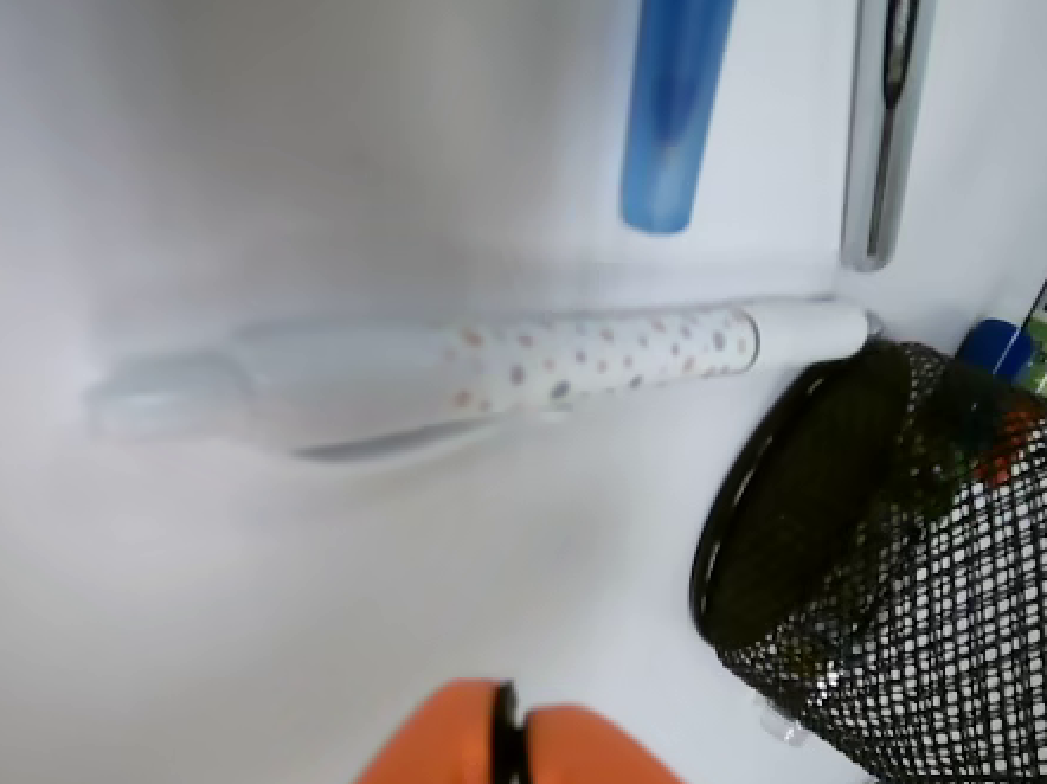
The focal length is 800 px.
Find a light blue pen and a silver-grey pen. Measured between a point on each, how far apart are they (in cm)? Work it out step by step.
Light blue pen: at (676, 62), depth: about 9.5 cm
Silver-grey pen: at (889, 86), depth: about 13.5 cm
Difference in the image plane: about 4.3 cm
Depth difference = 13.5 - 9.5 = 4.0 cm
Total distance = sqrt(difference in the image plane^2 + depth difference^2) = sqrt(4.3^2 + 4.0^2) = 5.9 cm
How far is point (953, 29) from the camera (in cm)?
14.3
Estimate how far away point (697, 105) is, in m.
0.099
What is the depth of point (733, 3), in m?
0.096
